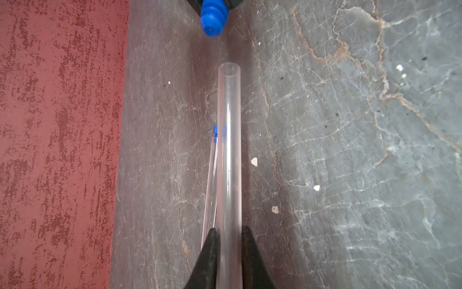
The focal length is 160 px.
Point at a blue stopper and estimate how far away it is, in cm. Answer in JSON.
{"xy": [214, 12], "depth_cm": 8.9}
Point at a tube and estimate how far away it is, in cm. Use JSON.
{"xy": [228, 143], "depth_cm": 9.7}
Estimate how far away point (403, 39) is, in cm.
10.9
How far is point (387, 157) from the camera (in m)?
0.11
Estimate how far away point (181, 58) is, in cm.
29.8
